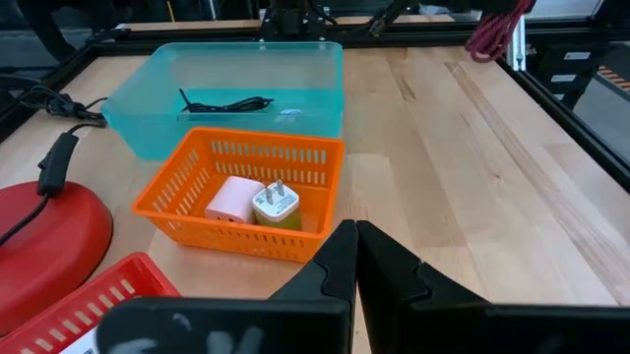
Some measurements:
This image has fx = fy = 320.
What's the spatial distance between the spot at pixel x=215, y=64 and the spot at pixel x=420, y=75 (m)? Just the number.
0.321

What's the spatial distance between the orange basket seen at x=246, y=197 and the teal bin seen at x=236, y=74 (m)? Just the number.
0.263

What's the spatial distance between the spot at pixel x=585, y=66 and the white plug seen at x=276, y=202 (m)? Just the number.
0.705

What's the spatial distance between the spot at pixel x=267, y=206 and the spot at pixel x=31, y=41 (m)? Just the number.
3.751

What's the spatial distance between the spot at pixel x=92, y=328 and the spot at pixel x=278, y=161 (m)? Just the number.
0.193

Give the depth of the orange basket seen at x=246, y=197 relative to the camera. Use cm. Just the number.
27.7

